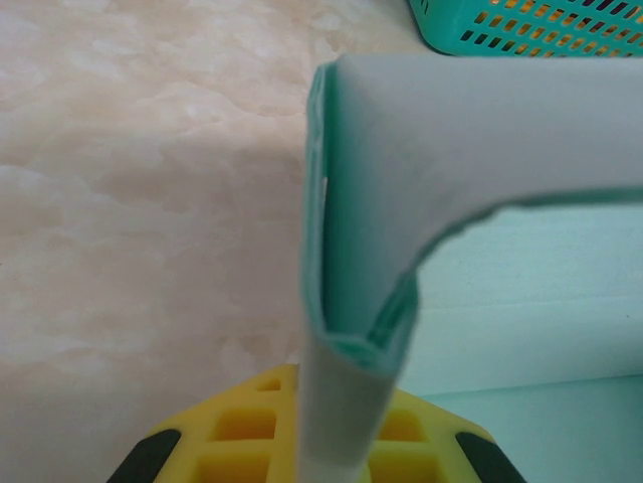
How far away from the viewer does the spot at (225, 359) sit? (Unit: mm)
about 126 mm
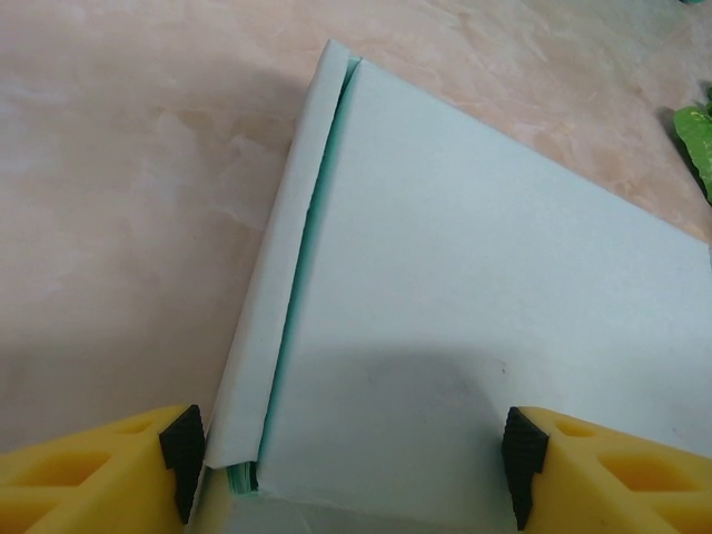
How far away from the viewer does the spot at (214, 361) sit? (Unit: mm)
about 112 mm
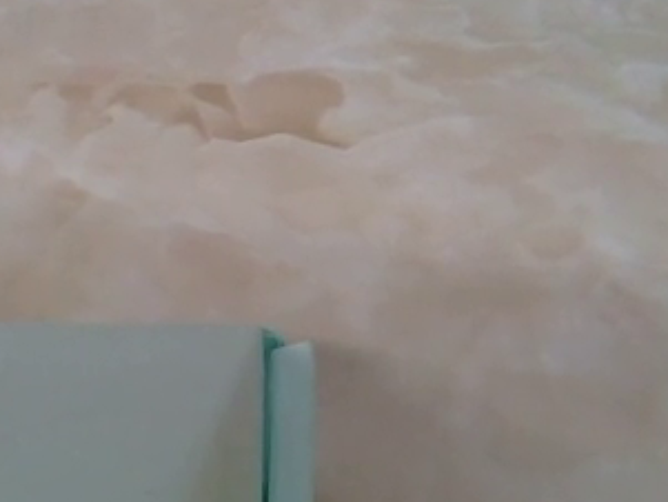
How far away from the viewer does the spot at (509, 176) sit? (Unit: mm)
about 213 mm
